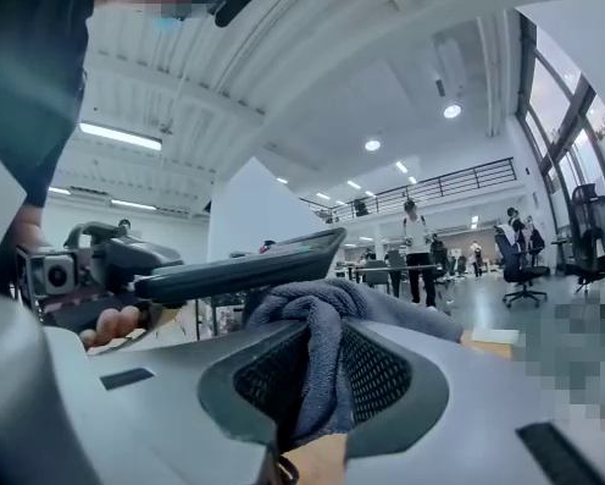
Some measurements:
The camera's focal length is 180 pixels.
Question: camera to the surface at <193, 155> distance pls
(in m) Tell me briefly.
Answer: Approximately 2.80 metres.

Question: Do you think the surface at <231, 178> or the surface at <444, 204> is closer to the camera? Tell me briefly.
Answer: Should be the surface at <231, 178>.

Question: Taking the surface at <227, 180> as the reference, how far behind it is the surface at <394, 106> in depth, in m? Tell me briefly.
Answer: Around 0.99 metres deeper.

